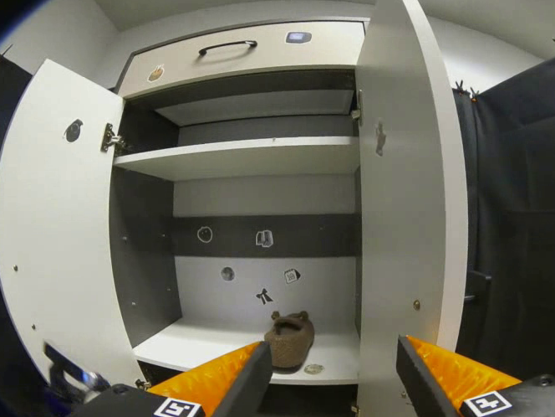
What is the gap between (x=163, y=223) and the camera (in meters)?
0.682

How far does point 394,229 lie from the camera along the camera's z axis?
0.706 ft

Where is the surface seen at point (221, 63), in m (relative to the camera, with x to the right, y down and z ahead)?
(-0.116, -0.303, 0.427)

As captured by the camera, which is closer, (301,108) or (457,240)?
(457,240)

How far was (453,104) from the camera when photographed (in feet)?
0.408

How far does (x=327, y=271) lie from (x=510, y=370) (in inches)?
37.43

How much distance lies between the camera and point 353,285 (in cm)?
64.9

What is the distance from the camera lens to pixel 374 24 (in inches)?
9.49

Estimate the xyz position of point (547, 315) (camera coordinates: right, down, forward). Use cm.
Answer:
(89.3, 40.7, 48.7)

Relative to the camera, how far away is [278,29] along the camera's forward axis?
1.388ft

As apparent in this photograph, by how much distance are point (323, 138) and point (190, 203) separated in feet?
1.532

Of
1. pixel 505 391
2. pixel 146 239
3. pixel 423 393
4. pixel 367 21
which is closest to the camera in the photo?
pixel 505 391

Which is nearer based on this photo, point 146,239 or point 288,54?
point 288,54

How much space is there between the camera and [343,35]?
406mm

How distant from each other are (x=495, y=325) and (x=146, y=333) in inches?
49.75

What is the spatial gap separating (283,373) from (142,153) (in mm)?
537

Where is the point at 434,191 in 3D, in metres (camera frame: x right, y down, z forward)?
(0.090, -0.013, 0.137)

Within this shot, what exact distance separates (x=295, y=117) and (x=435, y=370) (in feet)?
2.290

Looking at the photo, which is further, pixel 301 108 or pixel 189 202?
pixel 189 202

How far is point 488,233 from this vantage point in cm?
89.5

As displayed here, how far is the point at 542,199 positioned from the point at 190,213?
116.3 cm

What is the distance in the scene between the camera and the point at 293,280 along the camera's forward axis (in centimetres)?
67.6

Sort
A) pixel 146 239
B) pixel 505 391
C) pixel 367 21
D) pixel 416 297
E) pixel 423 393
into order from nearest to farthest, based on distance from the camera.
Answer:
pixel 505 391 < pixel 423 393 < pixel 416 297 < pixel 367 21 < pixel 146 239
